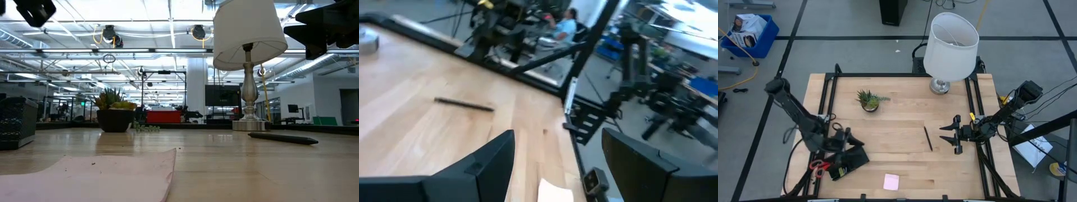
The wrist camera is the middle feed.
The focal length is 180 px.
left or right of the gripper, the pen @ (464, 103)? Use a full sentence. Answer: To line up with the pen @ (464, 103), the gripper must shift left.
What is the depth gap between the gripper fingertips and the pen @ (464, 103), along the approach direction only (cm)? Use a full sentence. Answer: The pen @ (464, 103) lies ahead of the gripper tips, along the gripper axis, by 33.7 centimetres.
